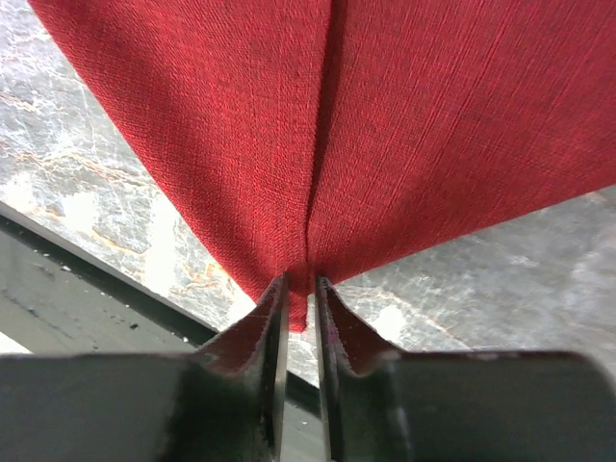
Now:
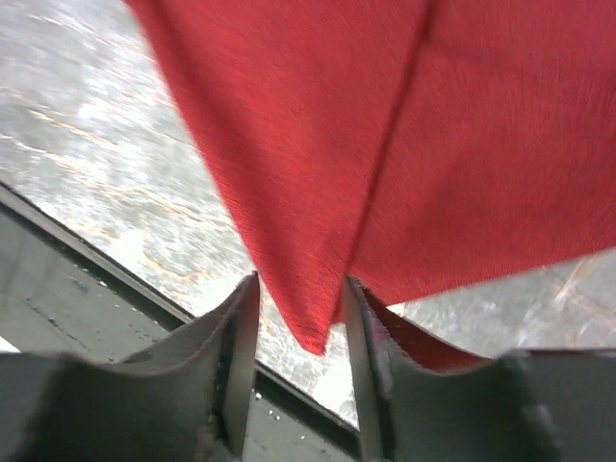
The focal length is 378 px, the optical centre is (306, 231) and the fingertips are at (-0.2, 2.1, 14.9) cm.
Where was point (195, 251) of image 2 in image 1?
[144, 222]
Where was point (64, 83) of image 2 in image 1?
out of view
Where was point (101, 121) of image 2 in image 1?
[4, 75]
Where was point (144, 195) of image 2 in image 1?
[75, 161]
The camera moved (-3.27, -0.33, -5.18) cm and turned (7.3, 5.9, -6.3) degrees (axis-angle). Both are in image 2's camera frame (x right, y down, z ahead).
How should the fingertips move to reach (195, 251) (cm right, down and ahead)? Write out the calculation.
In image 1: (144, 222)
Lens distortion: small
With the camera's turn undone = (144, 222) rotated by (-7.3, -5.9, 6.3) degrees = (95, 250)
Shift in x = 95 - 195 = -100 px
Pixels from centre = 95 - 306 = -211 px
Depth = (focal length × move right - pixels from centre × move ahead) / shift = (378 × (-3.27) - (-211) × (-5.18)) / (-100) = (-1236.06 - 1092.98) / (-100) = -2329.04 / (-100) = 23.3 cm
Right of the camera = (x - centre x) × depth / focal length = (195 - 306) × 23.3 / 378 = -6.8 cm
Down from the camera = (y - centre y) × depth / focal length = (251 - 231) × 23.3 / 378 = 1.2 cm
From the fingertips = (right, down, depth) - fingertips = (-6.8, 1.2, 23.3) - (-0.2, 2.1, 14.9) = (-6.6, -0.9, 8.4) cm
Between the fingers? no
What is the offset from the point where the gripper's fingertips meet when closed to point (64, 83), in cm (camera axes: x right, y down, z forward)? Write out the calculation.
In image 1: out of view, so can't triangulate
Depth ≈ 22.7 cm
Right of the camera ≈ -14.7 cm
Down from the camera ≈ -9.1 cm
From the fingertips = (right, down, depth) - fingertips = (-14.7, -9.1, 22.7) - (-0.2, 2.1, 14.9) = (-14.5, -11.2, 7.8) cm
Between the fingers? no
